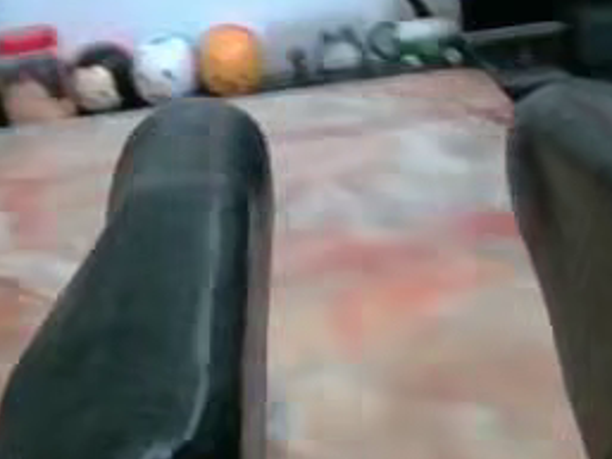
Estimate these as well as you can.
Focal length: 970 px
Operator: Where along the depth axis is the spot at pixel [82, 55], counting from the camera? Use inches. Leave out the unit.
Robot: 60.6
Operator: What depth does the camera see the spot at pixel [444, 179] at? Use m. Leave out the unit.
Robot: 0.641
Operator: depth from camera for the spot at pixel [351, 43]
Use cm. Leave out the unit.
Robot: 155.5
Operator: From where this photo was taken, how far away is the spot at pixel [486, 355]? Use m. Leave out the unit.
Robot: 0.431
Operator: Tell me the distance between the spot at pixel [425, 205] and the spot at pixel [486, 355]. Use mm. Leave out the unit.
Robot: 185
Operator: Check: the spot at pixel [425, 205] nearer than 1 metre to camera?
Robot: yes
